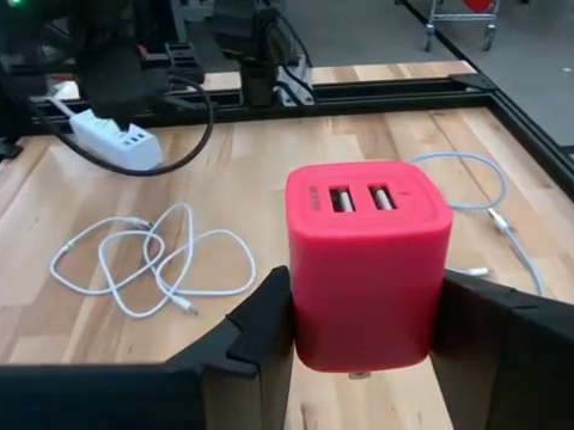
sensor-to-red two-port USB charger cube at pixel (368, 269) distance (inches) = 3
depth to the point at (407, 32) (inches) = 114
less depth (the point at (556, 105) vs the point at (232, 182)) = point at (232, 182)
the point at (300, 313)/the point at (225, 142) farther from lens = point at (225, 142)
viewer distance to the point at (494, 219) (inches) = 16
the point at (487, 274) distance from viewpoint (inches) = 15
